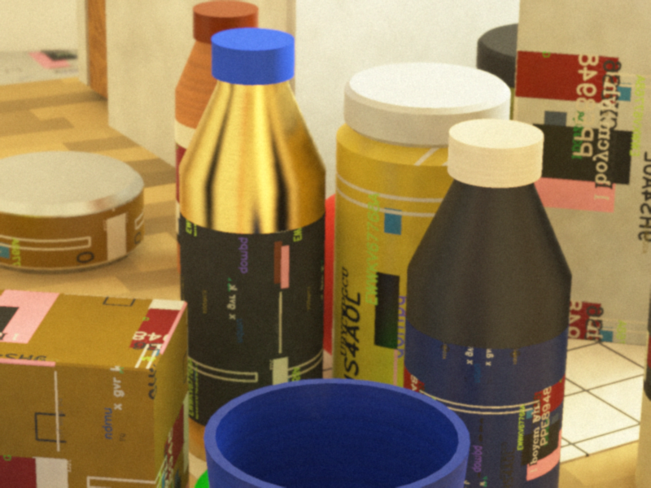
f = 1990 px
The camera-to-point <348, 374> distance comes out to 745 mm.
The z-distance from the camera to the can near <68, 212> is 918 mm.
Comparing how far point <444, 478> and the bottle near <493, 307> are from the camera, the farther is the bottle near <493, 307>.
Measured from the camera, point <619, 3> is 810 mm away.
